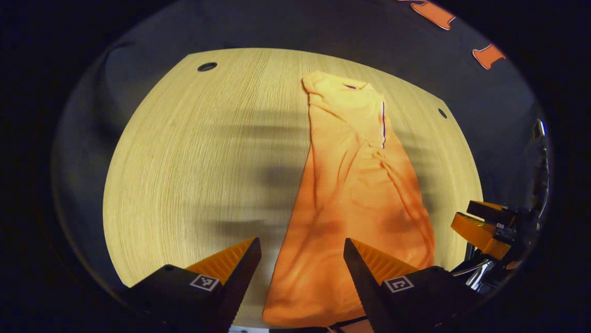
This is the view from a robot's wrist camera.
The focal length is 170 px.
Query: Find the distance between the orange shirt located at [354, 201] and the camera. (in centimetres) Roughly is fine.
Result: About 26 centimeters.
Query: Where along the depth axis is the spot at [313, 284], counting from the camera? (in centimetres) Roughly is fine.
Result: Its depth is about 19 centimeters.
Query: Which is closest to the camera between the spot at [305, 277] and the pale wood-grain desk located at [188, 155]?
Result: The spot at [305, 277] is nearer the lens.
